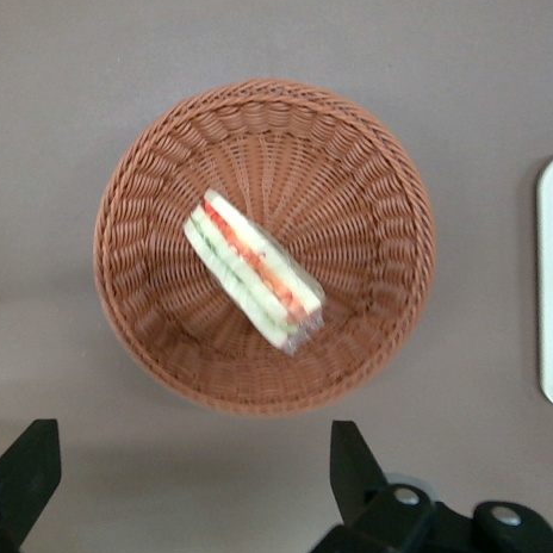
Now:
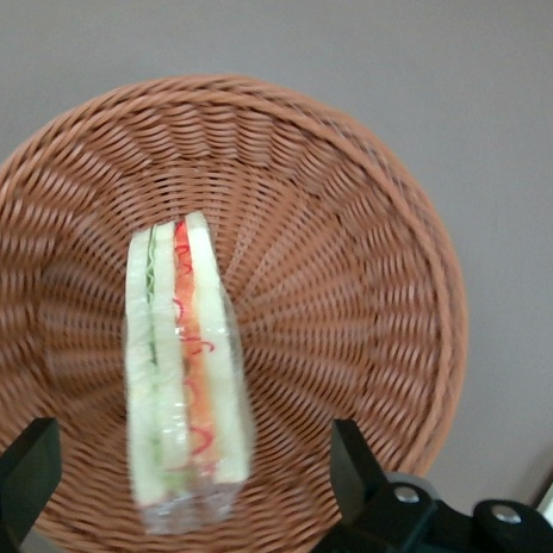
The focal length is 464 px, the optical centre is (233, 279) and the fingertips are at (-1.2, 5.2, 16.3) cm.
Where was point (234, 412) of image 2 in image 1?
[295, 276]
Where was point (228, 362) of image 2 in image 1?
[276, 255]
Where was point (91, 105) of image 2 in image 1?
[116, 174]
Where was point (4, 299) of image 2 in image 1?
[141, 309]
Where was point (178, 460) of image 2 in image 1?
[282, 315]
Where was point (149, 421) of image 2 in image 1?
[256, 307]
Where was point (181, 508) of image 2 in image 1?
[299, 336]
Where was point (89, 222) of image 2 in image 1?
[154, 237]
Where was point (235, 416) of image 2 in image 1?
[296, 277]
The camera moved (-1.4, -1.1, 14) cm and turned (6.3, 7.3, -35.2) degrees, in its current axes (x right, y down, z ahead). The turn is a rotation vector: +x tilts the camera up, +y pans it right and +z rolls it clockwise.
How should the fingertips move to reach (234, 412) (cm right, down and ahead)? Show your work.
Match in image 1: (295, 276)
Lens distortion: small
With the camera's turn undone = (295, 276) rotated by (-6.3, -7.3, 35.2) degrees = (215, 343)
Disparity in y = 343 - 412 = -69 px
Pixels from centre = 343 - 279 = 64 px
Depth = (focal length * move down - pixels from centre * move ahead) / disparity = (464 * (-1.1) - 64 * 14) / (-69) = (-510.4 - 896) / (-69) = -1406.4 / (-69) = 20.4 cm
Right of the camera = (x - centre x) * depth / focal length = (234 - 233) * 20.4 / 464 = 0.0 cm
Down from the camera = (y - centre y) * depth / focal length = (412 - 279) * 20.4 / 464 = 5.8 cm
From the fingertips = (right, down, depth) - fingertips = (0.0, 5.8, 20.4) - (-1.2, 5.2, 16.3) = (1.2, 0.6, 4.1) cm
Is that point where the fingertips would close? no
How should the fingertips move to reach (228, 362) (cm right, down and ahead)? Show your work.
Match in image 1: (276, 255)
Lens distortion: small
With the camera's turn undone = (276, 255) rotated by (-6.3, -7.3, 35.2) degrees = (211, 315)
Disparity in y = 315 - 362 = -47 px
Pixels from centre = 315 - 279 = 36 px
Depth = (focal length * move down - pixels from centre * move ahead) / disparity = (464 * (-1.1) - 36 * 14) / (-47) = (-510.4 - 504) / (-47) = -1014.4 / (-47) = 21.6 cm
Right of the camera = (x - centre x) * depth / focal length = (228 - 233) * 21.6 / 464 = -0.2 cm
Down from the camera = (y - centre y) * depth / focal length = (362 - 279) * 21.6 / 464 = 3.9 cm
From the fingertips = (right, down, depth) - fingertips = (-0.2, 3.9, 21.6) - (-1.2, 5.2, 16.3) = (1.0, -1.3, 5.3) cm
Is that point where the fingertips would close? no
